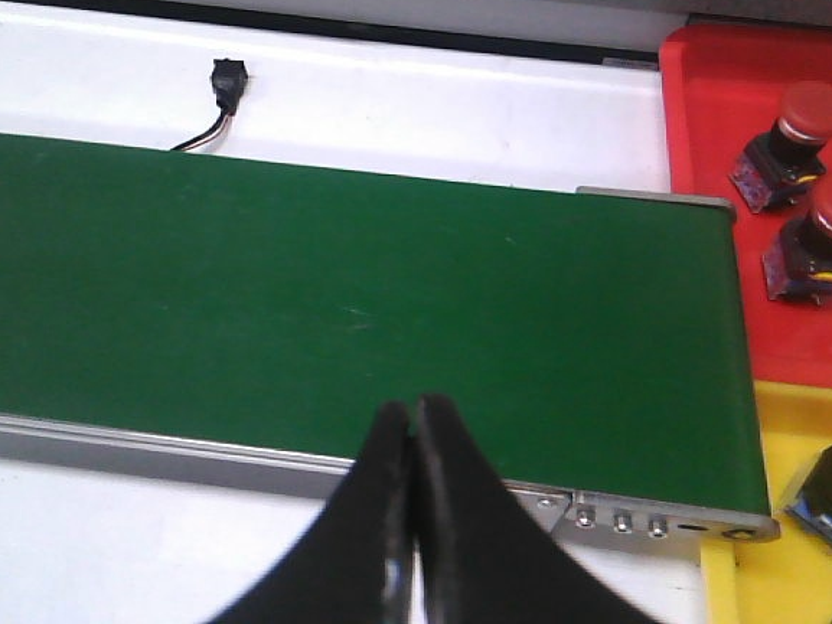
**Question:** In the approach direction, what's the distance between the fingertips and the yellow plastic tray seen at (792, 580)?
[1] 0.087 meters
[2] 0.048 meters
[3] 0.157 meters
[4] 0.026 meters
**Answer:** 3

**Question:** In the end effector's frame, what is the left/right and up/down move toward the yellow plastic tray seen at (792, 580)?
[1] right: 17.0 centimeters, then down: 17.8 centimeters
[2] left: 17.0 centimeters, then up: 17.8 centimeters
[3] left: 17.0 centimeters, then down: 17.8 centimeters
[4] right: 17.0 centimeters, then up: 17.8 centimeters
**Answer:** 1

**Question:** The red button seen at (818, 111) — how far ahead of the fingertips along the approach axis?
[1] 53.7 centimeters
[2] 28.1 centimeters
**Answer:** 2

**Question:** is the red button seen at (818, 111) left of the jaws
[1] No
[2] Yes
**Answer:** 1

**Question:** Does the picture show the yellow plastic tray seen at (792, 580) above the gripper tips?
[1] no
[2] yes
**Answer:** 1

